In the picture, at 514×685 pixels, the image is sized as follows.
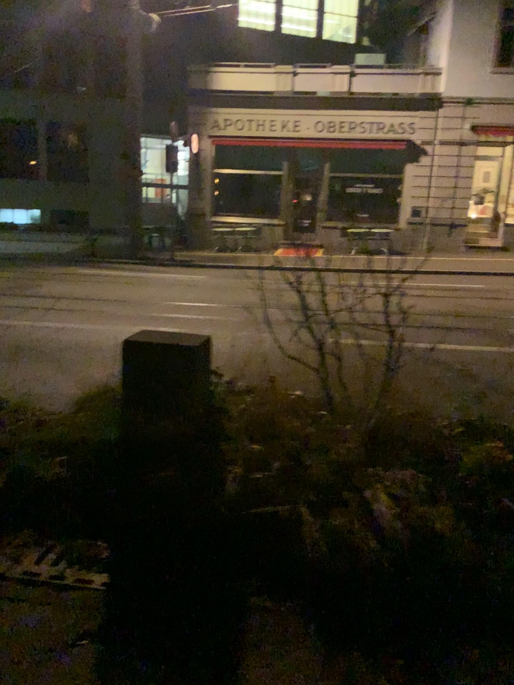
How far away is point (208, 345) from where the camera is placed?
9.88 ft

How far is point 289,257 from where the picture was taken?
104 inches

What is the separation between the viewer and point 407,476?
8.44 feet

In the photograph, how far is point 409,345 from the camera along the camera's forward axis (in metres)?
2.97

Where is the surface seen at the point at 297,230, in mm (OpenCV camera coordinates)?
(222, -565, 3053)

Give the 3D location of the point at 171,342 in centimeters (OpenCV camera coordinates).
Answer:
(-44, 4, 295)

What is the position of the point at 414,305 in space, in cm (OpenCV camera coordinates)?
(88, -17, 315)

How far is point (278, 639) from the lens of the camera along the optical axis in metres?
1.98

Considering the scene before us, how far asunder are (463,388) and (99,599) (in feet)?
6.59

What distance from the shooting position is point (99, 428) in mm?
2996

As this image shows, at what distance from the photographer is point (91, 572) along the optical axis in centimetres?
227

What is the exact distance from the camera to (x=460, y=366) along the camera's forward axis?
299 cm

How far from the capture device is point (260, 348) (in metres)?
2.97

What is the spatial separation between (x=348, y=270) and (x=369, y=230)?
0.46 metres

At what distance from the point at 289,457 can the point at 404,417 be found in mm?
669
